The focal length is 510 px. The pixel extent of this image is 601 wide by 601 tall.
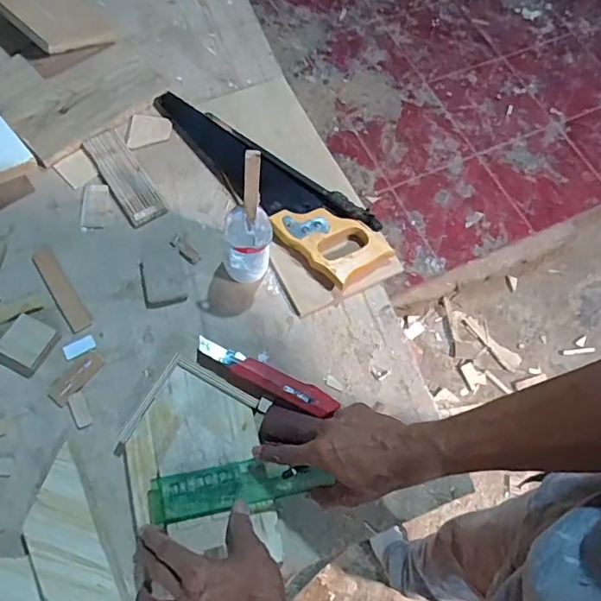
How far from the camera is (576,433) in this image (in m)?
0.382

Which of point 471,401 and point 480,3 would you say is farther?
point 480,3

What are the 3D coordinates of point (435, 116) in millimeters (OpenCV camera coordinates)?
(422, -576, 1605)

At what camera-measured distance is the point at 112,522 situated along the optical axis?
0.551 m

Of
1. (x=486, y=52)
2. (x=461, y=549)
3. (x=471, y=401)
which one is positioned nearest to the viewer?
(x=461, y=549)

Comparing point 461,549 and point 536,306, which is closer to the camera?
point 461,549

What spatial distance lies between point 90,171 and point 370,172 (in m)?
0.931

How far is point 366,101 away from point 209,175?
104.8 cm

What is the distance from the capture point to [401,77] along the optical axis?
169.9cm

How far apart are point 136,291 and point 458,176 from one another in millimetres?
1139

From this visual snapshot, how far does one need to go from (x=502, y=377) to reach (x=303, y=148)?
942 millimetres

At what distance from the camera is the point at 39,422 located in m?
0.587

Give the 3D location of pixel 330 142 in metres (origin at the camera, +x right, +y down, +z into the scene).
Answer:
(0.090, -0.475, 1.549)

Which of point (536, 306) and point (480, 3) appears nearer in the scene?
point (536, 306)

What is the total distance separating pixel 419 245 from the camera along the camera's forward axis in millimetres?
1408

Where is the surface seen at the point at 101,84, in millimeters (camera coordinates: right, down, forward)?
(-304, -330, 784)

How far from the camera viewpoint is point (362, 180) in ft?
4.869

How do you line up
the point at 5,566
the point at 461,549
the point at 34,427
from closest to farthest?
the point at 5,566 → the point at 34,427 → the point at 461,549

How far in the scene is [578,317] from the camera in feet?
4.873

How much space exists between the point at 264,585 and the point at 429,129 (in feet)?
4.711

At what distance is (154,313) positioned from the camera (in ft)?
2.133

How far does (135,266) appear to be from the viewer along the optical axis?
669mm

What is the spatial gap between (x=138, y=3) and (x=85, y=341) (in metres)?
0.613
